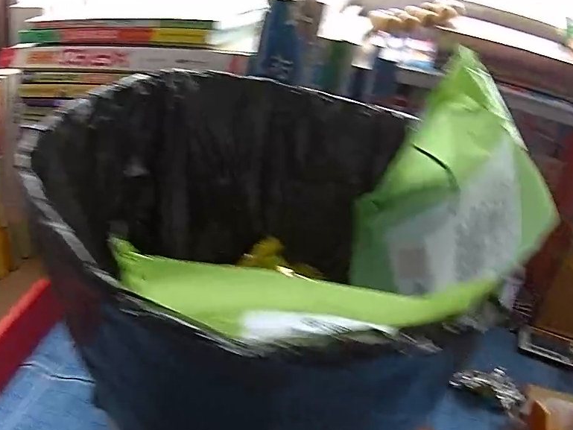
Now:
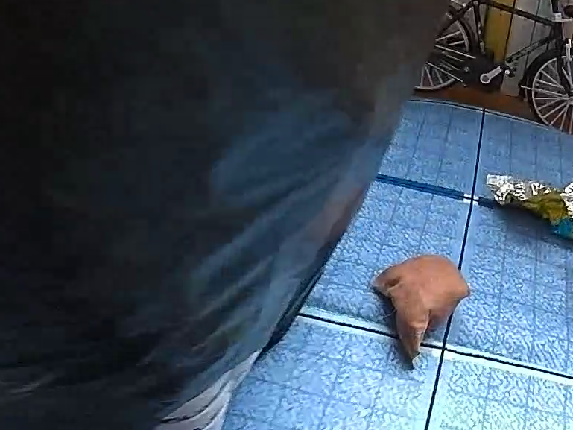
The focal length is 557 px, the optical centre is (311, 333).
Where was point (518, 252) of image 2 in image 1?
[465, 416]
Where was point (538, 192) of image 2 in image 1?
[476, 379]
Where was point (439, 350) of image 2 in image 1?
out of view
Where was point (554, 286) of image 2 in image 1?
out of view
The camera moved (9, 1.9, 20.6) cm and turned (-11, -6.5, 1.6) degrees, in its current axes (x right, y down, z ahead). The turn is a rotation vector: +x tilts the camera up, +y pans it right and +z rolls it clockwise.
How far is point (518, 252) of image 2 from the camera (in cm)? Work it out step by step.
Same point in image 1: (465, 416)
Lens distortion: too large to triangulate
Depth by eye ≈ 26.7 cm
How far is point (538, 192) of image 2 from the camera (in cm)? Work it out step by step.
Same point in image 1: (476, 379)
Lens distortion: too large to triangulate
Depth by eye ≈ 27.2 cm
